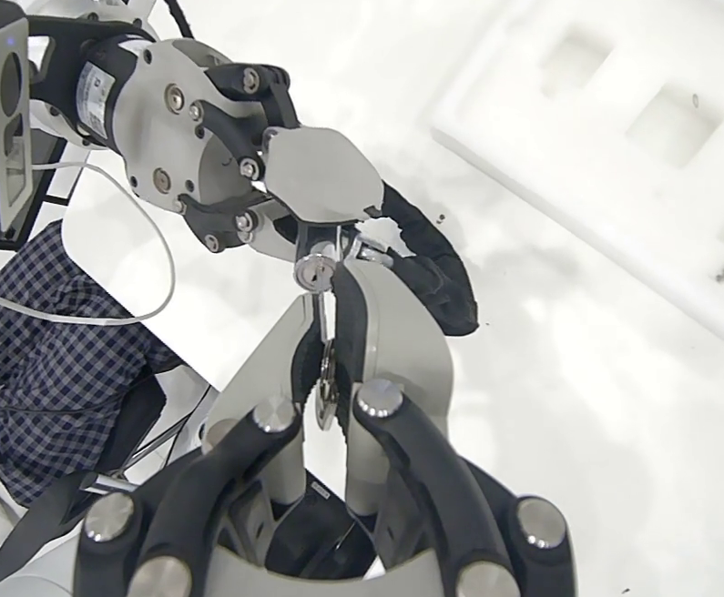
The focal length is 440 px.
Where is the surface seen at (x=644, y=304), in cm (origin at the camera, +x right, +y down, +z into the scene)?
(23.3, 0.5, 36.4)

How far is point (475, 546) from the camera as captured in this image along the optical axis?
6.3 centimetres

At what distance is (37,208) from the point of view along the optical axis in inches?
36.46

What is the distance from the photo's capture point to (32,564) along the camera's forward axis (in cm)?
34.8

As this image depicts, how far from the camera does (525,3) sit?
356 millimetres

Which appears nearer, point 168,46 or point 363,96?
point 168,46

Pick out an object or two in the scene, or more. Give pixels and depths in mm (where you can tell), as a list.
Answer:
- black cable (442, 276)
- keyhole (317, 273): 173 mm

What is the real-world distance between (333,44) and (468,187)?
0.215 metres

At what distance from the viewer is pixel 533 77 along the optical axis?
1.181 feet

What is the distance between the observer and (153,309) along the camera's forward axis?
52.7 centimetres

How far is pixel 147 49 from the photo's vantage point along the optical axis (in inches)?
6.85

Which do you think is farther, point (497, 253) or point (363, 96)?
point (363, 96)

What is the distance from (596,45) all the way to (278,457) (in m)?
0.411

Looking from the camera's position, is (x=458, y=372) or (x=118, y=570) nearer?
(x=118, y=570)

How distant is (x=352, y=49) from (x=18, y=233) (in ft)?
2.966

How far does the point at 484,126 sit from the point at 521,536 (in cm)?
36.0

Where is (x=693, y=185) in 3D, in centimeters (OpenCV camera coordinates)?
(25.0, -8.5, 32.6)

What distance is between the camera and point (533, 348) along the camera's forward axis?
15.46 inches
